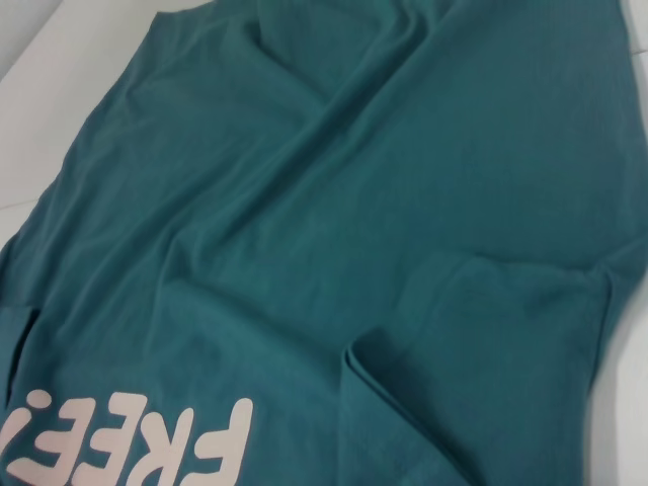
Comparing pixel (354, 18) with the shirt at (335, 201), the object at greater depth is pixel (354, 18).
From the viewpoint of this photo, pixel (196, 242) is 39.4 cm away.
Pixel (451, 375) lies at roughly 24.8 cm from the camera.
